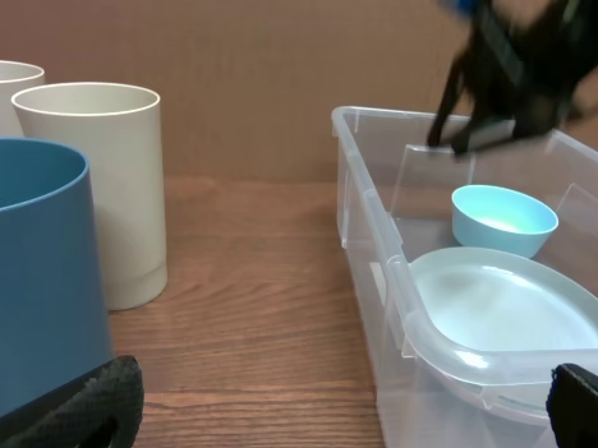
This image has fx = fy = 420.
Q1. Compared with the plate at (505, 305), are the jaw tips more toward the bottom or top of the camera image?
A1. The jaw tips are nearer the bottom of the camera image than the plate at (505, 305).

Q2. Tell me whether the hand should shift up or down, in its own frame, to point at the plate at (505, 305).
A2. For pointing at the plate at (505, 305), the required vertical shift in the gripper frame is down.

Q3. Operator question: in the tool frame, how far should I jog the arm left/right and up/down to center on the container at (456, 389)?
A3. It's 4 centimeters right and 5 centimeters down in the gripper's frame.

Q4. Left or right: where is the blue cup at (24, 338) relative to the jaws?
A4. Left, no doubt.

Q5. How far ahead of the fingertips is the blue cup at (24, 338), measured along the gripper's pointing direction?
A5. Still 8 centimeters.

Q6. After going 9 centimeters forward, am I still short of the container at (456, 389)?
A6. no

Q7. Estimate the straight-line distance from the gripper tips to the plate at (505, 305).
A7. Distance is 32 centimeters.

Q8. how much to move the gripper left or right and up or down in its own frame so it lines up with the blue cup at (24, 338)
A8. To line the gripper up with the blue cup at (24, 338) in its own frame, it should move 15 centimeters left and 6 centimeters down.

